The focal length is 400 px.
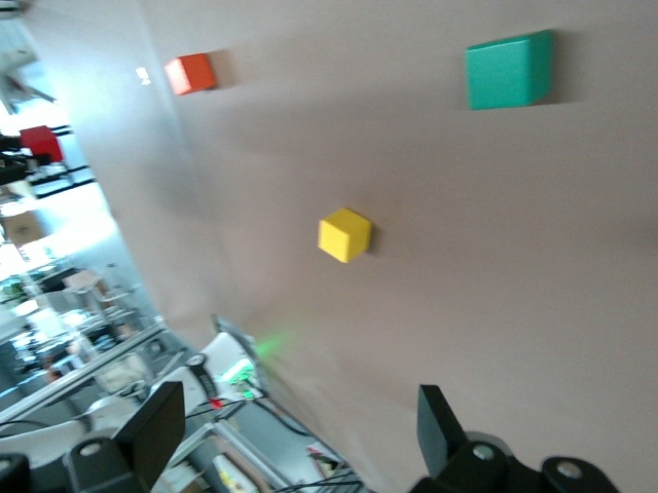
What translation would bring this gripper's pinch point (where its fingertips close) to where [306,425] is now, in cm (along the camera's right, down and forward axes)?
(-5.4, 40.0, 86.2)

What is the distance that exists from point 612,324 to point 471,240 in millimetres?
154

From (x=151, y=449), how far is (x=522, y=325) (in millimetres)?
425

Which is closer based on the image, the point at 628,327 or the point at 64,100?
the point at 628,327

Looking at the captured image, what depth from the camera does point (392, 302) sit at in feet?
1.922

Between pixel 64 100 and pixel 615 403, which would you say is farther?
pixel 64 100

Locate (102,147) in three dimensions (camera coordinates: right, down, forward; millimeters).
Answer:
(-679, -299, 1168)

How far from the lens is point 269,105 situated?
0.577 metres

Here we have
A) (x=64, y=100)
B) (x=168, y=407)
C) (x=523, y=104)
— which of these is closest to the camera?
(x=168, y=407)

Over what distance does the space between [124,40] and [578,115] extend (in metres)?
0.834

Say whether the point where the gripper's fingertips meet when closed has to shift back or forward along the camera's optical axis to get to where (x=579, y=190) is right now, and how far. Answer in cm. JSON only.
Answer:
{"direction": "forward", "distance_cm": 18.4}

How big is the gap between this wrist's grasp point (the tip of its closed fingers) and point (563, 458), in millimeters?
95

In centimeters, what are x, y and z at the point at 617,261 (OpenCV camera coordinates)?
(25.4, 1.2, 35.1)

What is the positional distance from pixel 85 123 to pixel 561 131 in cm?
128.4

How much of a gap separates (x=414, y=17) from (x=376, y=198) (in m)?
0.210

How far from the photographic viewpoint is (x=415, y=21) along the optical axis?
38.0cm

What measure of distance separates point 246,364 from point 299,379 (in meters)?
0.224

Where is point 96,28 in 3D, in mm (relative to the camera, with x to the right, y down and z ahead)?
(-512, -479, 856)

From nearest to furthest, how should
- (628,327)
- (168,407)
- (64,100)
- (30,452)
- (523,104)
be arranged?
(168,407) → (523,104) → (628,327) → (30,452) → (64,100)

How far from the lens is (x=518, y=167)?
14.75 inches

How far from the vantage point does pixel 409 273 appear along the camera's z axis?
535mm

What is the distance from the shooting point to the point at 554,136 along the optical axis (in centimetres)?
34.2

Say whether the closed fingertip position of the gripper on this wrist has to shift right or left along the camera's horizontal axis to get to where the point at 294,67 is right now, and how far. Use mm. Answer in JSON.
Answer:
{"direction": "left", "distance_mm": 37}

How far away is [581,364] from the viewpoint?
16.51 inches

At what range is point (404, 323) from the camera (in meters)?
0.587

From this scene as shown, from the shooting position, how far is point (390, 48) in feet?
1.346

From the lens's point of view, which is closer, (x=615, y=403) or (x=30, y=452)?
(x=615, y=403)
